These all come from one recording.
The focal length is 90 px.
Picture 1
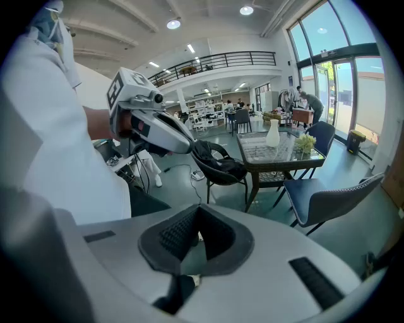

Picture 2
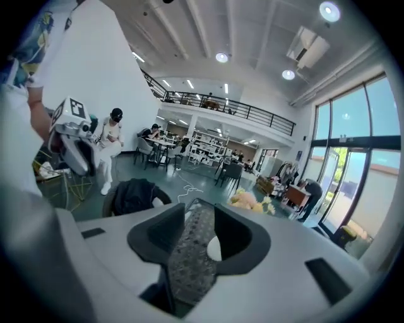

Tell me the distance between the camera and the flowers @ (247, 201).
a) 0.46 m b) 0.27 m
b
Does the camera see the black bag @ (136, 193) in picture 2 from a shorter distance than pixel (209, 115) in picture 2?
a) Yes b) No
a
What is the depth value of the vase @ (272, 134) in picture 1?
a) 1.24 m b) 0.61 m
b
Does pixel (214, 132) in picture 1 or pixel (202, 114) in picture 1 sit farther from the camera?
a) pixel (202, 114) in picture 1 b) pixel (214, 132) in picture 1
a
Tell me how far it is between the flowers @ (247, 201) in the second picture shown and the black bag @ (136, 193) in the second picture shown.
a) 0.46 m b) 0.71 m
b
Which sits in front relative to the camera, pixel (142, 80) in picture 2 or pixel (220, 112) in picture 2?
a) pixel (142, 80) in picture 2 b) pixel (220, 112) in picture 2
a
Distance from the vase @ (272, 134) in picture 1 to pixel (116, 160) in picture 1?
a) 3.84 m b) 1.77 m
b
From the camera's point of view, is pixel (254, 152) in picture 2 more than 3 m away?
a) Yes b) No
a
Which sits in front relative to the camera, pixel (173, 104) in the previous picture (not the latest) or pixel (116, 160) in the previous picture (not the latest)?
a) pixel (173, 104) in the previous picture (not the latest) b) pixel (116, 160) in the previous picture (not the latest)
b
